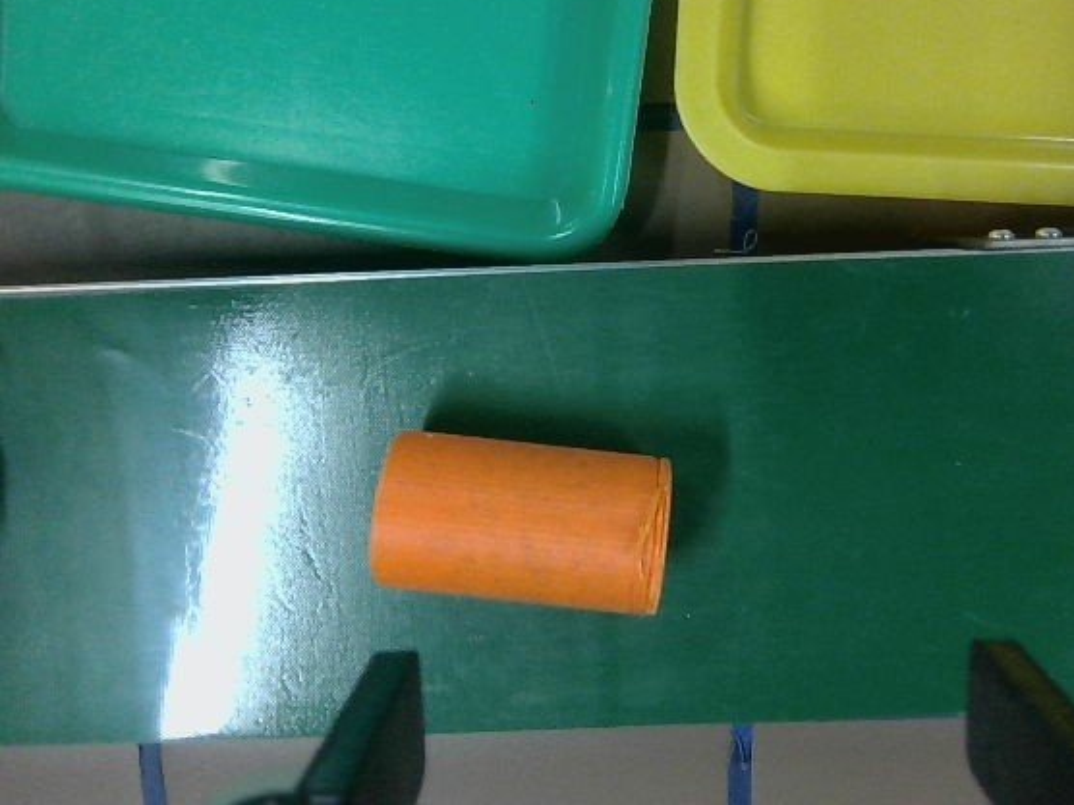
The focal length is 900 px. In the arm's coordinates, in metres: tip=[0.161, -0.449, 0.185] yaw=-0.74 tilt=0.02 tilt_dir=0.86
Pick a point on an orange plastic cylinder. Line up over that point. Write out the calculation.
Orange plastic cylinder: at (478, 516)
Where the gripper would land: (665, 516)
Error right in the image ≈ -0.053 m
Error up in the image ≈ 0.002 m
Image right, in the arm's axes = (cos(yaw), sin(yaw)) = (cos(-0.74), sin(-0.74)) = (0.738, -0.674)
Image up, in the arm's axes = (-sin(yaw), cos(yaw)) = (0.674, 0.738)
Move = error right * image right + error up * image up = -0.053 * (0.738, -0.674) + 0.002 * (0.674, 0.738) = (-0.038, 0.037) m
Target = tip + move = (0.161, -0.449) + (-0.038, 0.037) = (0.123, -0.412) m
Length of the move = sqrt((-0.038)^2 + 0.037^2) = 0.053 m
Already lined up (within 0.02 m)? 0.053 >= 0.02, so no
